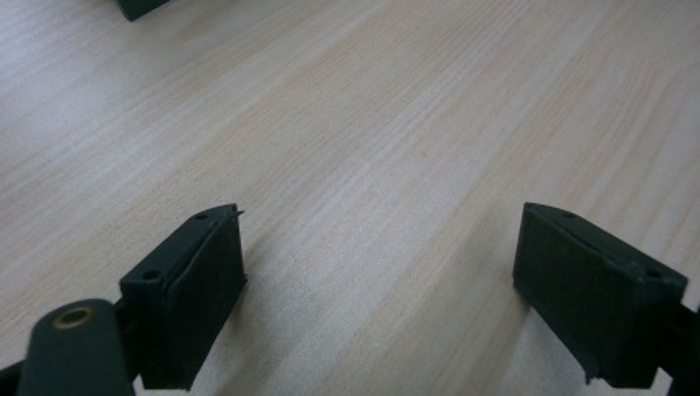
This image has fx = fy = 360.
### Could you work out the distance between the point at x=497, y=43 and the point at x=20, y=352 in centimetres? Format: JSON
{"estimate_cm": 19.0}

### What's the camera's distance to the point at x=20, y=352 in centimetres? Format: JSON
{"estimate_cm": 8.7}

### Say whether the point at x=418, y=302 is located less than 20 centimetres from the camera that shot this. Format: JSON
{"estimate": true}

### Measured from the camera, is the point at x=540, y=182 farther than the point at x=497, y=43? Format: JSON
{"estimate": false}

### Along the viewing direction, how far away is the point at x=225, y=108 in centimetres? Format: JSON
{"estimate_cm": 13.5}

### Length of the straight line joining the point at x=540, y=182 and the point at x=441, y=208 in centimetres? Format: JSON
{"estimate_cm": 3.6}

### distance camera the point at x=441, y=208
(Unit: centimetres) Format: JSON
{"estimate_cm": 11.4}

### Please give distance of the point at x=418, y=302 from the point at x=225, y=108. (Unit: centimetres) Format: JSON
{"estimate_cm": 9.8}

